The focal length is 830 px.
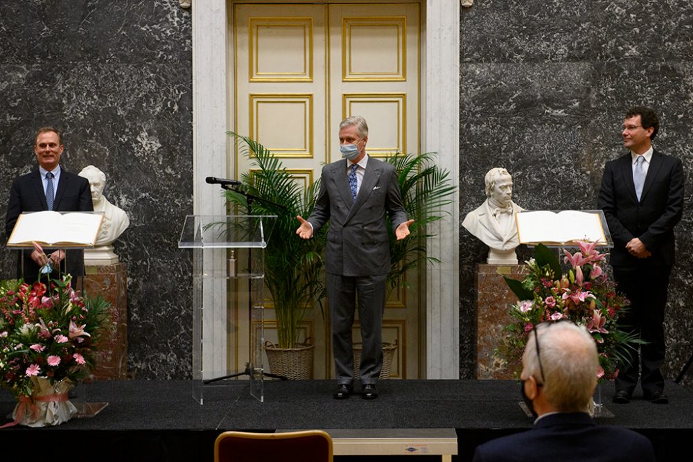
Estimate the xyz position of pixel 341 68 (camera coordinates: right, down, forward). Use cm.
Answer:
(-4, -132, 675)

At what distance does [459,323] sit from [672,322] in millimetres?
1646

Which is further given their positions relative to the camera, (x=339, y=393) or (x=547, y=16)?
(x=547, y=16)

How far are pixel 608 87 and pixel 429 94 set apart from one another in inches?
54.6

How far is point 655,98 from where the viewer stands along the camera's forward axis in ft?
21.0

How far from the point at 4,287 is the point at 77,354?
57cm

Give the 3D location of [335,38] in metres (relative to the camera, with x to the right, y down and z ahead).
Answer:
(-0.09, -1.56, 6.74)

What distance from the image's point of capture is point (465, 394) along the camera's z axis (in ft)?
17.5

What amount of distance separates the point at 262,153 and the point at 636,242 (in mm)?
2808

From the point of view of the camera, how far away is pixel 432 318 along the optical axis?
6457 millimetres

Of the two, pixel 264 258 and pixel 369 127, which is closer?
pixel 264 258

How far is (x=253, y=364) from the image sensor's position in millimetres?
5047

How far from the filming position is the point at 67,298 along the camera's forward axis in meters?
4.53

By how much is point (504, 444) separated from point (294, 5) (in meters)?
5.39

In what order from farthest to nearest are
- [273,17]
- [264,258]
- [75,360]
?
[273,17], [264,258], [75,360]

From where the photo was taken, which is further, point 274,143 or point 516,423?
point 274,143

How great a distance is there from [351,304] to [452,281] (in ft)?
4.27

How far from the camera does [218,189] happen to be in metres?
6.43

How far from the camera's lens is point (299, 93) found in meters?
6.76

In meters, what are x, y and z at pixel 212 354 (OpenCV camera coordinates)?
(-0.80, 0.73, 4.96)

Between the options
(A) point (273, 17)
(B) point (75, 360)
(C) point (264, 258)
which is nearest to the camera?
(B) point (75, 360)

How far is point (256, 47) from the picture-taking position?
22.1 ft

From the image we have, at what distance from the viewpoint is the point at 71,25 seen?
651 centimetres
